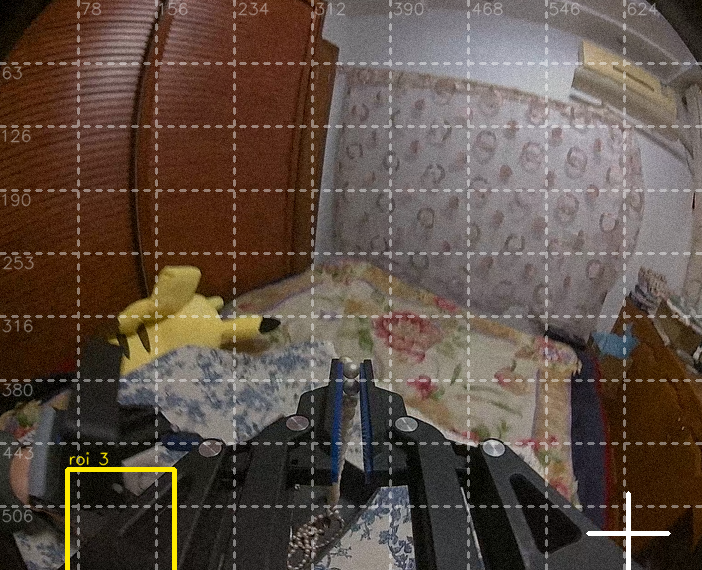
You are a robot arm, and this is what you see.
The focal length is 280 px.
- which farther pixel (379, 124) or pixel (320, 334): pixel (379, 124)
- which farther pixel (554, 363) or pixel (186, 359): pixel (554, 363)
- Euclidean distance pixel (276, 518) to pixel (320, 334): 92 cm
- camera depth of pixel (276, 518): 4 cm
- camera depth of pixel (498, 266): 174 cm
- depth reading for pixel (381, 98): 175 cm
